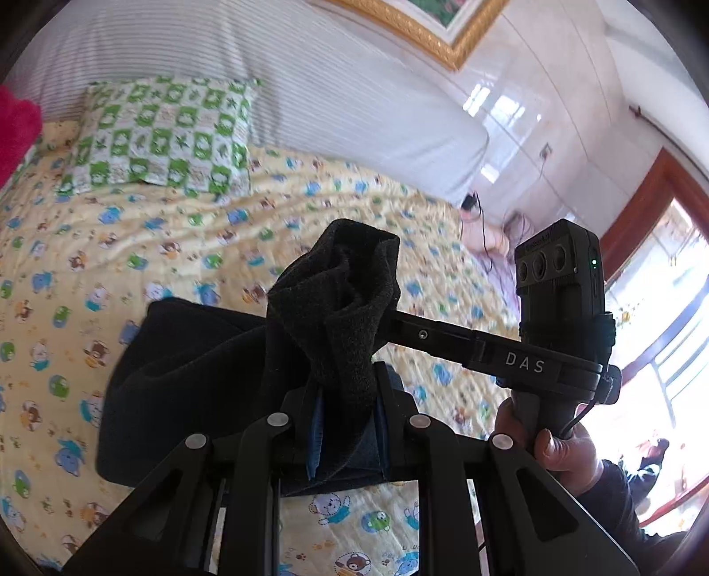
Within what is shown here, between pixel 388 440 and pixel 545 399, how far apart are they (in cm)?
10.4

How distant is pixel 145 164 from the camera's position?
0.947 feet

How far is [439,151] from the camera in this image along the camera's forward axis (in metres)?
0.663

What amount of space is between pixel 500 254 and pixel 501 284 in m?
0.254

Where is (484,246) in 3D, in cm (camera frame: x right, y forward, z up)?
(60.5, 110.2, 22.9)

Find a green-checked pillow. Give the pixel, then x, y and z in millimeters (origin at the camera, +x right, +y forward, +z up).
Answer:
(164,138), at (-277, 288, 240)

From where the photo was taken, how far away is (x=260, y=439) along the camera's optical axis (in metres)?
0.069

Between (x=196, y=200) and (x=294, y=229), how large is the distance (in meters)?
0.164

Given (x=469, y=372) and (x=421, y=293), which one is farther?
(x=421, y=293)

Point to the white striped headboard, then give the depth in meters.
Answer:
[310,80], 0.413 meters

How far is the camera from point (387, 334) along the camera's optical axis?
0.453 ft

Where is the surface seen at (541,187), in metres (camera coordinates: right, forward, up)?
(1.090, 1.172, 0.627)

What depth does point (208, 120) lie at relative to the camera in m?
0.329

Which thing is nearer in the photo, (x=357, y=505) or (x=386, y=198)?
(x=357, y=505)

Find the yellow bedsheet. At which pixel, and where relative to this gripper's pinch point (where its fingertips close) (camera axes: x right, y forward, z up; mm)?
(133, 248), offset (-258, 119, 94)

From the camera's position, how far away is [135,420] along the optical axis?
0.416 ft

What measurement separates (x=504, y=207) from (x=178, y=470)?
156.0cm

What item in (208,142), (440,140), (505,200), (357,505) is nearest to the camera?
(357,505)

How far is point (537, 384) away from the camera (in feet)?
0.315

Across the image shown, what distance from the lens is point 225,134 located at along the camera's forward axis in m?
0.354
